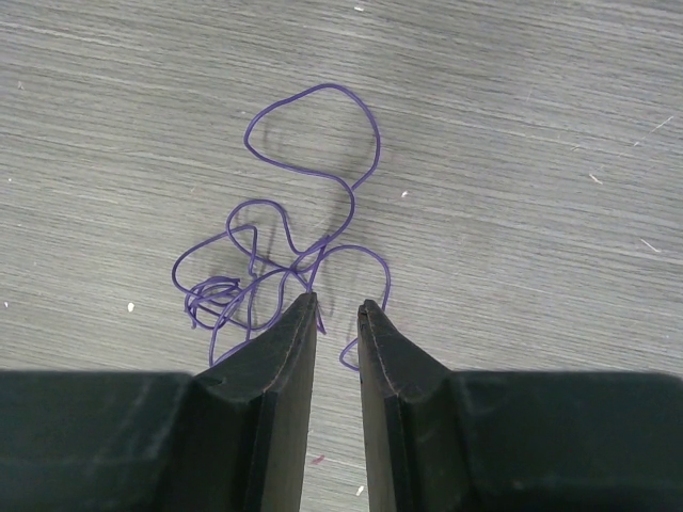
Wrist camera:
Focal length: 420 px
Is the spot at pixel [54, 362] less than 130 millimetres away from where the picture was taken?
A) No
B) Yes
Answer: A
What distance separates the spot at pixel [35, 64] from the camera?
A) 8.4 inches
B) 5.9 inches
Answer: A
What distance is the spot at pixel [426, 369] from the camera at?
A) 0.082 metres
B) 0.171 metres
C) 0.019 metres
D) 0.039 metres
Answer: A
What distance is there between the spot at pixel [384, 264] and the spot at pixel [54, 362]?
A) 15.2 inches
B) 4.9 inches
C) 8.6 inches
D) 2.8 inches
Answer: C
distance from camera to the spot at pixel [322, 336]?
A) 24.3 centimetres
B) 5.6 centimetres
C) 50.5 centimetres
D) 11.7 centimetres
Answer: A
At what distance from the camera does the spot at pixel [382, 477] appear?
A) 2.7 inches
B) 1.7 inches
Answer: A
